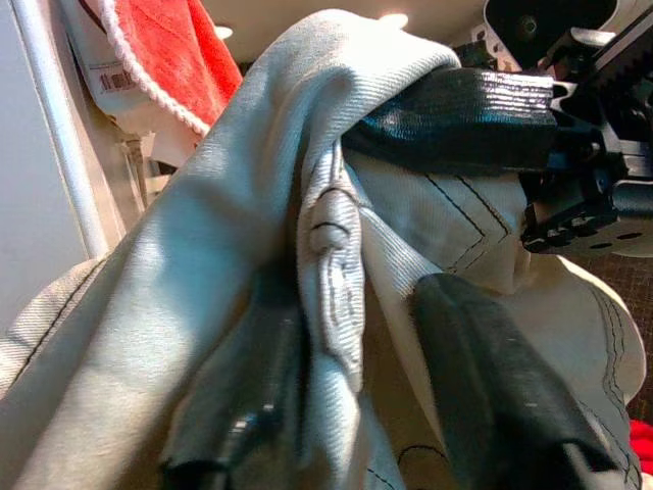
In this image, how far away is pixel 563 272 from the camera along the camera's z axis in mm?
159

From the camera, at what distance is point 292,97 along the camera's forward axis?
0.082 metres

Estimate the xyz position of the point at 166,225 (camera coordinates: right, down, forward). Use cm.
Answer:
(-3.5, -0.4, 9.0)

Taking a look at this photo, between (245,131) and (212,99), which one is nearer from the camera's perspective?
(245,131)

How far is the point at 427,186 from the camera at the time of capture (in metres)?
0.103

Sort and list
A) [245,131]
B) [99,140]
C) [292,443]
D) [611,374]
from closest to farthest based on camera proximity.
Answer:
1. [292,443]
2. [245,131]
3. [611,374]
4. [99,140]

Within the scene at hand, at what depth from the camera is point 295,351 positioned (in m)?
0.069

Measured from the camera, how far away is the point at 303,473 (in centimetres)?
6.7

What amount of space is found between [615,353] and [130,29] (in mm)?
340

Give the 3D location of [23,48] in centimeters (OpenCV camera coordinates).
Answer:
(-19.4, -12.4, 26.1)

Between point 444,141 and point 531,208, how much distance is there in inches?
1.68

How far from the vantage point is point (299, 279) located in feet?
0.260

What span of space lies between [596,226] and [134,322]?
0.363 feet

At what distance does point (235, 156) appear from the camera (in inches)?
3.50

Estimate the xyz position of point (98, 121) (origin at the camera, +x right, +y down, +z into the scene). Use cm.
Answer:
(-20.7, -10.9, 36.9)

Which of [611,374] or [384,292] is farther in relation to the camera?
[611,374]

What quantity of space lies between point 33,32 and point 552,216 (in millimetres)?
318

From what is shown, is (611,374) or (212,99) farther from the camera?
(212,99)

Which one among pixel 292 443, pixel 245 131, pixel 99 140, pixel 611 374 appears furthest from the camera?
pixel 99 140

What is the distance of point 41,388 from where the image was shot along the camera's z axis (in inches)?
3.50

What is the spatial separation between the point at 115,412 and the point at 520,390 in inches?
2.68

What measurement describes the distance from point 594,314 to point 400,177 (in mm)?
115

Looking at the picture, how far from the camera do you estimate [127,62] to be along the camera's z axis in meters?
0.282
